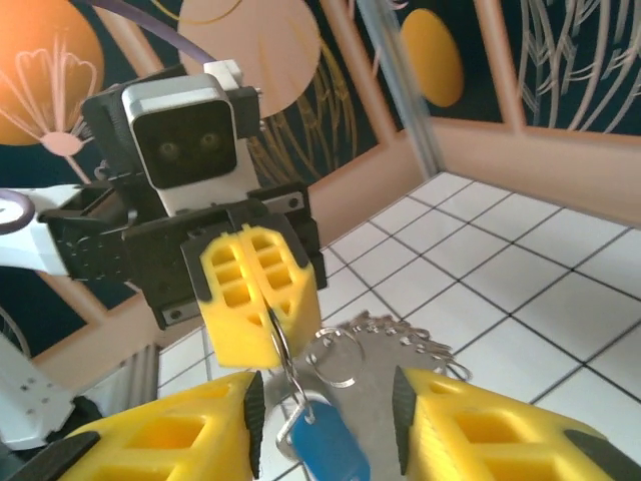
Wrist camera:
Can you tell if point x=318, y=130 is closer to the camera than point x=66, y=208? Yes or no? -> No
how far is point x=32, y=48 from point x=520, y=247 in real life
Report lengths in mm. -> roughly 792 mm
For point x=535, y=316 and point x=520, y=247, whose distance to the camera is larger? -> Point x=520, y=247 lies farther out.
